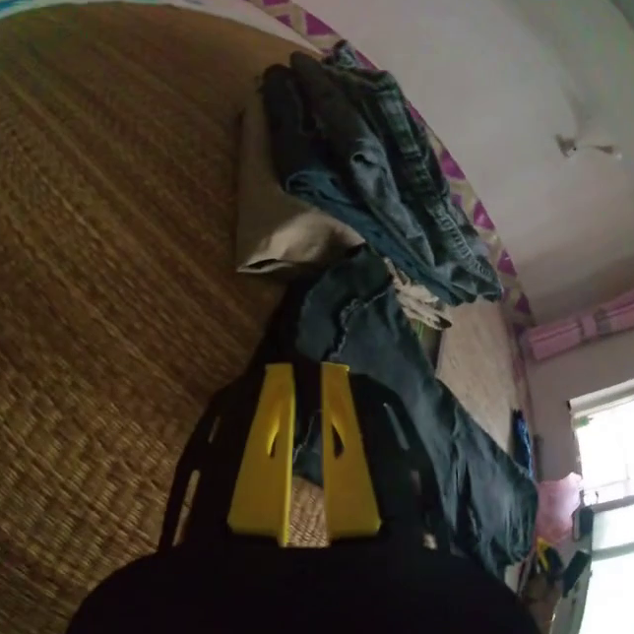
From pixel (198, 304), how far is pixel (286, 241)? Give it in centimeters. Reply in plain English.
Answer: Best guess: 9.7cm.
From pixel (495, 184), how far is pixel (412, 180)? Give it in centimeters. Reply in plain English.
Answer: Best guess: 208.9cm.
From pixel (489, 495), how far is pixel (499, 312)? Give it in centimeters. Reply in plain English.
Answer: Best guess: 159.5cm.
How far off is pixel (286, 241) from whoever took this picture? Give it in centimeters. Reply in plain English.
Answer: 25.3cm, roughly.
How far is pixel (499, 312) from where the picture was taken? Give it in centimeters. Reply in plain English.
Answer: The camera is 175.8cm from pixel (499, 312).
